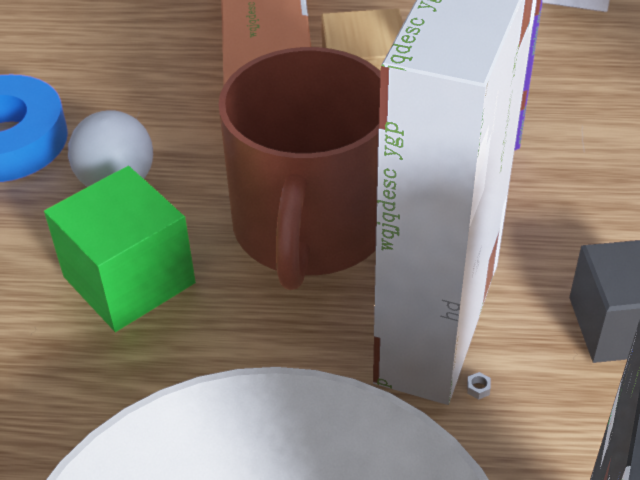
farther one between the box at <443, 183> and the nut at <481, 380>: The nut.
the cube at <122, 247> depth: 46.1 centimetres.
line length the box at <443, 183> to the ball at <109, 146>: 21.5 centimetres.
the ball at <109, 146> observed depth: 52.1 centimetres.
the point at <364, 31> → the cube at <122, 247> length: 19.5 centimetres.
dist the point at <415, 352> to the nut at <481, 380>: 4.2 centimetres.
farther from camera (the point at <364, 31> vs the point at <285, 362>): The point at <364, 31>.
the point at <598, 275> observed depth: 45.4 centimetres.
